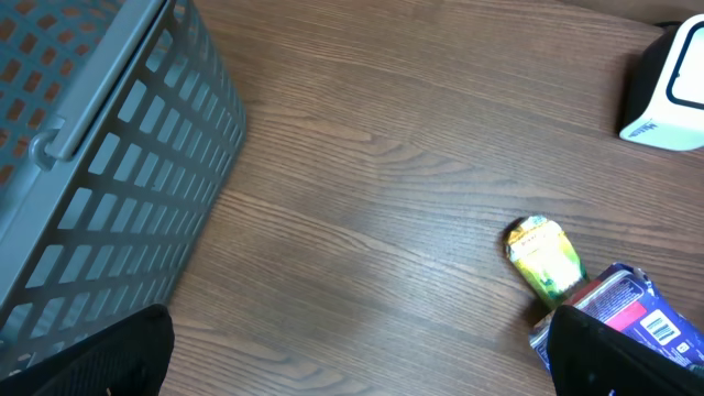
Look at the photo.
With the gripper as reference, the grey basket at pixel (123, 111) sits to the left.
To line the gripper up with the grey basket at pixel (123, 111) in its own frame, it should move 0.141 metres left and 0.025 metres up.
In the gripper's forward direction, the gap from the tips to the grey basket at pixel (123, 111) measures 0.148 metres.
